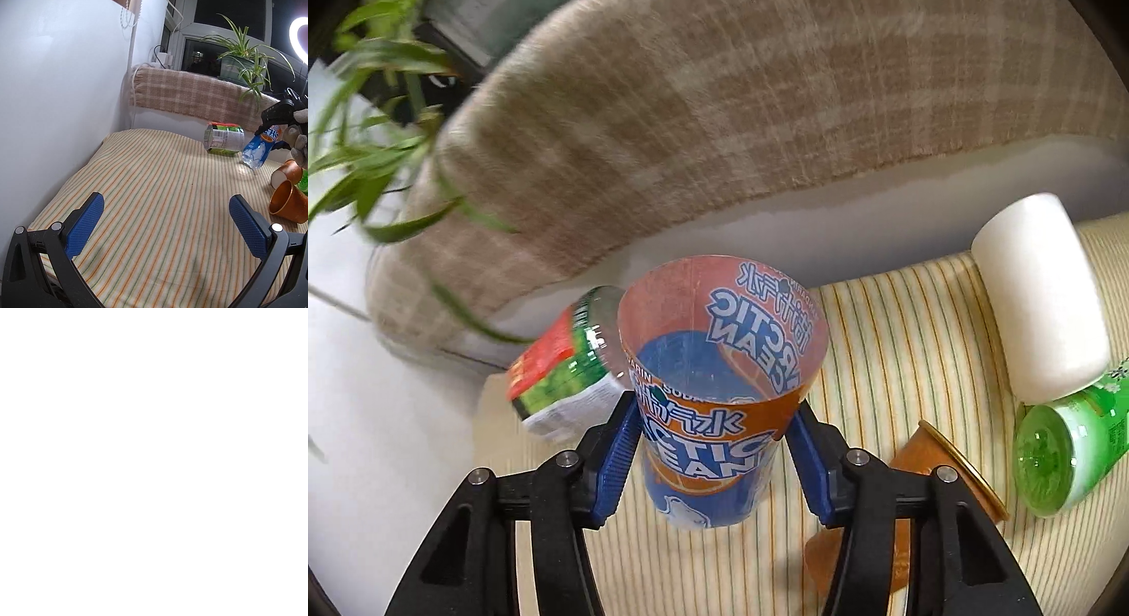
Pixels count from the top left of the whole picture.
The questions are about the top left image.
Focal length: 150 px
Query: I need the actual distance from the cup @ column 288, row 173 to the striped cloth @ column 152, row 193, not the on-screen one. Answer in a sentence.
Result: The distance separating the cup @ column 288, row 173 and the striped cloth @ column 152, row 193 is roughly 30.8 centimetres.
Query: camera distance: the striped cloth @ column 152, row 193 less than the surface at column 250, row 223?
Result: No
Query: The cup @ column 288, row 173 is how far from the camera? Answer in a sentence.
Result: The camera is separated from the cup @ column 288, row 173 by 24.0 centimetres.
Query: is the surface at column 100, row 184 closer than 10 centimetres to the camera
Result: No
